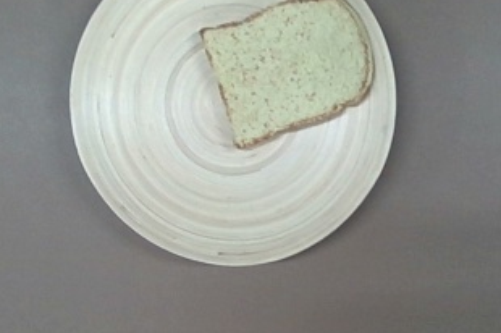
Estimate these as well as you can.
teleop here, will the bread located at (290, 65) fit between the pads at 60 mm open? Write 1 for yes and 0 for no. 0
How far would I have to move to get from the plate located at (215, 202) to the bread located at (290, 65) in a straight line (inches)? 5.8 in.
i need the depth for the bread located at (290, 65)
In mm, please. 577 mm.
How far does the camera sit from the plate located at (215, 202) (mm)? 615 mm.
